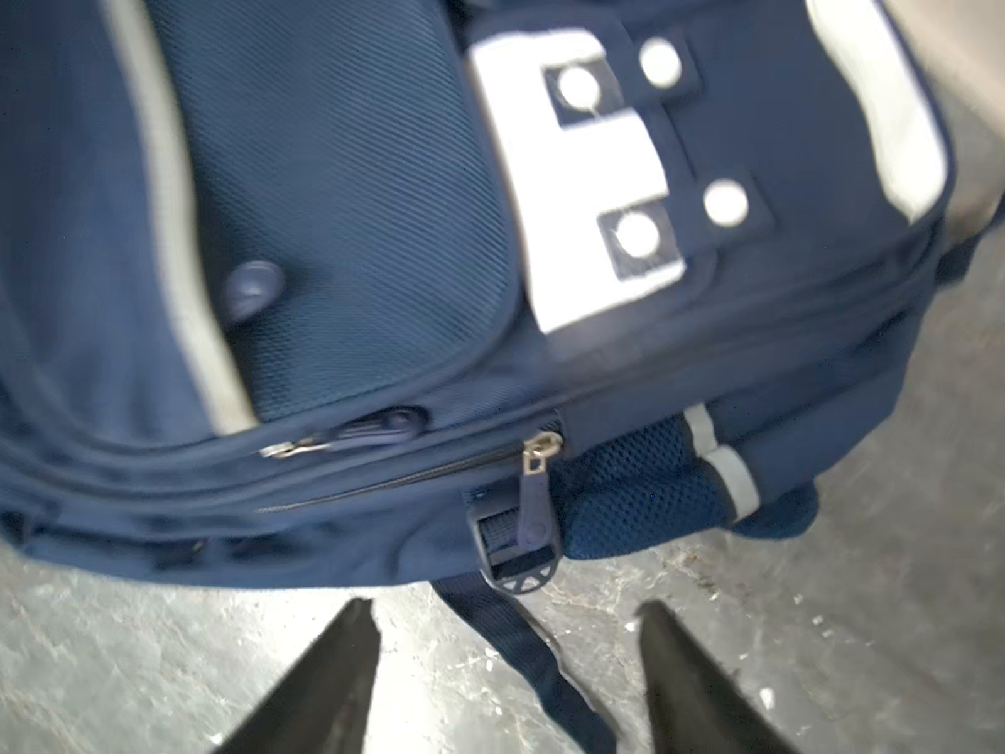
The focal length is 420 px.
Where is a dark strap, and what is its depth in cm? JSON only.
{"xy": [519, 645], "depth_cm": 22.6}
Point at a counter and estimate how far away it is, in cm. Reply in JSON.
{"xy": [908, 523], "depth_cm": 23.5}
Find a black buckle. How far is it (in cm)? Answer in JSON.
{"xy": [522, 560], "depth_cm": 16.4}
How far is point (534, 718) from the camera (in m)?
0.223
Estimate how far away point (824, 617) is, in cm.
22.8
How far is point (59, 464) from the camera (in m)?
0.124
